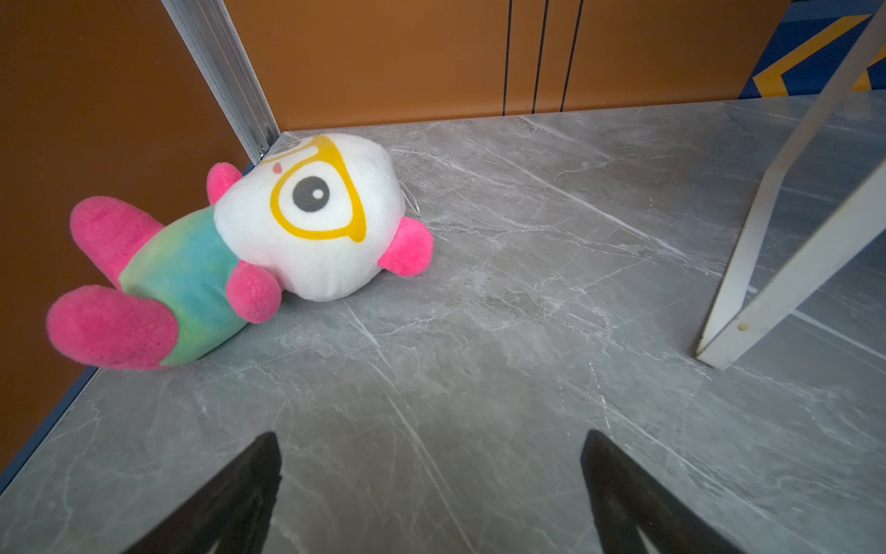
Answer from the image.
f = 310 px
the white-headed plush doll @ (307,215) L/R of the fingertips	Left
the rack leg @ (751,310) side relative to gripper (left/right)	Right
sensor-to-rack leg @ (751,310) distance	13 cm
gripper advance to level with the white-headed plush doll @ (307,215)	10 cm
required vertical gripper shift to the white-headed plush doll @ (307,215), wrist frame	Up by 4 cm
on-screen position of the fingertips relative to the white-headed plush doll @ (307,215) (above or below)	Below
